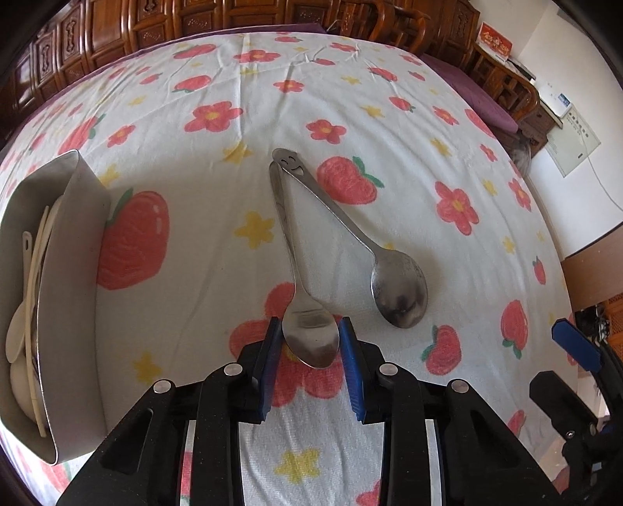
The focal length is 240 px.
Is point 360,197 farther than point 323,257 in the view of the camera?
Yes

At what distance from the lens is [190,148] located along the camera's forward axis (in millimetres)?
166

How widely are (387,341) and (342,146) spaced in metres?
0.16

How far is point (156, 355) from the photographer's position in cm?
11.2

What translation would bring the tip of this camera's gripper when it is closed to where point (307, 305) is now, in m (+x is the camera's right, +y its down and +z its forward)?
(-0.002, -0.012, 0.005)

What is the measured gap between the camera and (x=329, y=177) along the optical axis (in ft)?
0.56

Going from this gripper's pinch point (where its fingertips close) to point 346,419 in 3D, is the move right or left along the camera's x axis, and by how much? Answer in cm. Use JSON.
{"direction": "right", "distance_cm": 2.0}

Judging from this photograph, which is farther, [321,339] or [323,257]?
[323,257]

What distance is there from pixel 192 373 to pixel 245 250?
80 millimetres

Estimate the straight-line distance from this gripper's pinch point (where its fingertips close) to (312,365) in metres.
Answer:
0.02

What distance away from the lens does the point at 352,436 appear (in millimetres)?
112

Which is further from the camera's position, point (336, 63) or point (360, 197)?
point (336, 63)

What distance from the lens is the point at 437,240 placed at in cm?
16.8

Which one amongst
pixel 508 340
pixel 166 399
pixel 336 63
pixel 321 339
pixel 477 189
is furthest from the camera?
pixel 336 63

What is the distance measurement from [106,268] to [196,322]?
83 millimetres

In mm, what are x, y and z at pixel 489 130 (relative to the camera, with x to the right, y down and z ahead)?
(311, -234, 281)

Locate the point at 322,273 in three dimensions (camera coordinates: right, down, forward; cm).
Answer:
(0.7, 0.5, 14.4)

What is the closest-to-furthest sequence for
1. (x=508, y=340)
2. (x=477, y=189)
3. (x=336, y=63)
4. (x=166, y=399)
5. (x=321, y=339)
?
(x=166, y=399), (x=321, y=339), (x=508, y=340), (x=477, y=189), (x=336, y=63)

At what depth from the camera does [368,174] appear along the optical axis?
7.06 inches

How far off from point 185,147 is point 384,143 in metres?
0.18

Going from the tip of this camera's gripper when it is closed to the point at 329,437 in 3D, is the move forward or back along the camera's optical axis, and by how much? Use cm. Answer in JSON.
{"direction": "back", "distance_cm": 2.0}

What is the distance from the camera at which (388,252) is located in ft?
0.47

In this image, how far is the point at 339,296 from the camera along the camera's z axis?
0.463 feet

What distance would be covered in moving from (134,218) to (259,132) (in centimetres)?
12.4

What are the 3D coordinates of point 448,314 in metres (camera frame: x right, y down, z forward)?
(0.097, 0.035, 0.147)

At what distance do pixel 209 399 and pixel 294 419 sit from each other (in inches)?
2.76

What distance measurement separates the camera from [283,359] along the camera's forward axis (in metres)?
0.12
